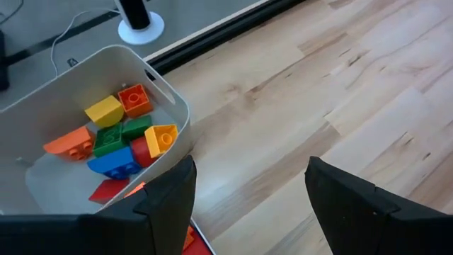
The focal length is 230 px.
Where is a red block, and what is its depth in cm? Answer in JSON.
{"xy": [110, 187], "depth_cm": 25.7}
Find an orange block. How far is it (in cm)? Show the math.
Pixel: (71, 147)
Opposite edges: (66, 135), (78, 160)
Span in pixels = sqrt((78 - 66)**2 + (160 - 135)**2) = 28 px
Real span ~ 3.2 cm
Depth = focal length * real span / span in pixels = 230 * 3.2 / 28 = 26.3 cm
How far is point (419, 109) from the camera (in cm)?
32.4
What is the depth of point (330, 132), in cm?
30.7
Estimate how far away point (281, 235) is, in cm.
25.5
